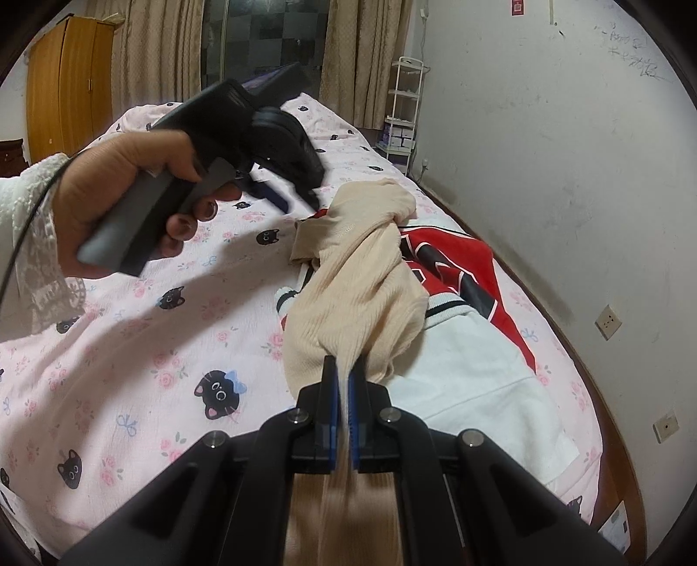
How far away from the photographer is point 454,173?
1.359 meters

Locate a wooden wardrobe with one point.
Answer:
[70,83]

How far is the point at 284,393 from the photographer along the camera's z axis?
0.499ft

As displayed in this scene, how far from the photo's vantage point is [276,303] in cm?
20.8

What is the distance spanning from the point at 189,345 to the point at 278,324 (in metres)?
0.069

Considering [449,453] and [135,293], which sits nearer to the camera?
[449,453]

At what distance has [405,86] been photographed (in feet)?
4.805

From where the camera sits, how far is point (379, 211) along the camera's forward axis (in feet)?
0.798

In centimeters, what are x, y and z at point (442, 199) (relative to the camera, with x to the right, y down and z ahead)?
(64.0, -58.8, 152.4)

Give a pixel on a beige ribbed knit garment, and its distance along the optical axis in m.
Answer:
[362, 301], 0.143 m

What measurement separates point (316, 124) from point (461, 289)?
70.6 cm

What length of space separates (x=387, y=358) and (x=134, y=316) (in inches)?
8.40

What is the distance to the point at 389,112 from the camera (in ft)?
5.361

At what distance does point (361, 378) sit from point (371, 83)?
209.3 cm

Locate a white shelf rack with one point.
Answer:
(403, 109)

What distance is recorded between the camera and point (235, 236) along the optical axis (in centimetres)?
29.2

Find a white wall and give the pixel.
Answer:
[566,153]

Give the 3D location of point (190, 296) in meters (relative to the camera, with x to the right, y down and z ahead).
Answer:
(-0.134, 0.003, 0.211)

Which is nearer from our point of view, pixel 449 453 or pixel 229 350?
pixel 449 453

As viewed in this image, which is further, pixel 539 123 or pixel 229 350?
pixel 539 123

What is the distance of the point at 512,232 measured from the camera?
39.20 inches
